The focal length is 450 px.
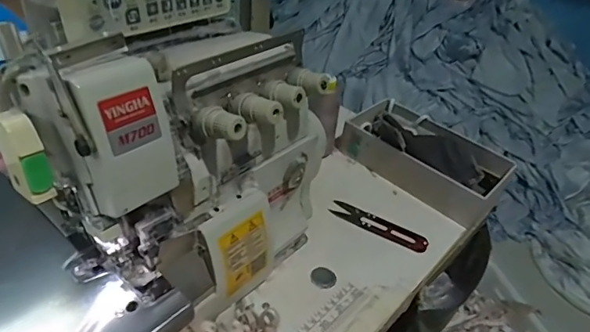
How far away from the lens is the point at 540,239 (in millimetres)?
1675

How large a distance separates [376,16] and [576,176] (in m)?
1.030

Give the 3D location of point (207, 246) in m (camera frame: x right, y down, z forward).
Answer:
(-0.068, 0.063, 0.355)

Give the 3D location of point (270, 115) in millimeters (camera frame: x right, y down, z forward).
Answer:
(-17, -35, 316)

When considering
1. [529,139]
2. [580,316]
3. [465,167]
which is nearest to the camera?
[465,167]

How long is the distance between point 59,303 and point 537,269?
1.662 meters

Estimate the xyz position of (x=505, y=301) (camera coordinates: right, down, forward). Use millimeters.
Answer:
(494, 318, 1061)

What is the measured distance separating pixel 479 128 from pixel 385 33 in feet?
1.849

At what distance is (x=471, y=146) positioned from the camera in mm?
617

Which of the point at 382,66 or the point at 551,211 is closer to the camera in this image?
the point at 551,211

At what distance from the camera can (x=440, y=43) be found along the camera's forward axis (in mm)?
1919

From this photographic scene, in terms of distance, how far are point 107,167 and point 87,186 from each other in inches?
1.20

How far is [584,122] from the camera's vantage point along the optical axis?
6.237 ft

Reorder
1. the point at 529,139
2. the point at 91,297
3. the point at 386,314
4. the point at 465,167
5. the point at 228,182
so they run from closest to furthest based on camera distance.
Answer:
the point at 91,297
the point at 228,182
the point at 386,314
the point at 465,167
the point at 529,139

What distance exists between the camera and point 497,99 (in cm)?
188.8

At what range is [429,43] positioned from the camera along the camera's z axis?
1.923 metres

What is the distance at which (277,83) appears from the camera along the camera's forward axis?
0.352 meters

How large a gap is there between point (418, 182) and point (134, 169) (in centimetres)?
40.3

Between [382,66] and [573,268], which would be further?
[382,66]

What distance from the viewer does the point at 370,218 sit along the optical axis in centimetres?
54.3

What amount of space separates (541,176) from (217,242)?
1.785 m

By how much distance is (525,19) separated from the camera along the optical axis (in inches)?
76.48

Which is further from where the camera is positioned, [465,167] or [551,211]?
[551,211]
